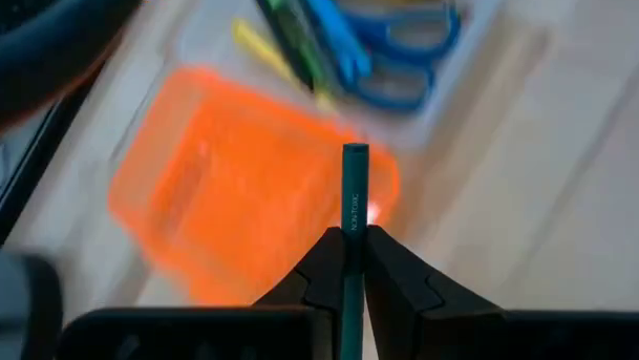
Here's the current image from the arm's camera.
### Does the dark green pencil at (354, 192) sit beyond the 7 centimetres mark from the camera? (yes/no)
Yes

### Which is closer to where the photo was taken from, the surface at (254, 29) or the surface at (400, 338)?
The surface at (400, 338)

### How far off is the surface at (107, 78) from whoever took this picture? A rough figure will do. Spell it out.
Thirty-eight centimetres

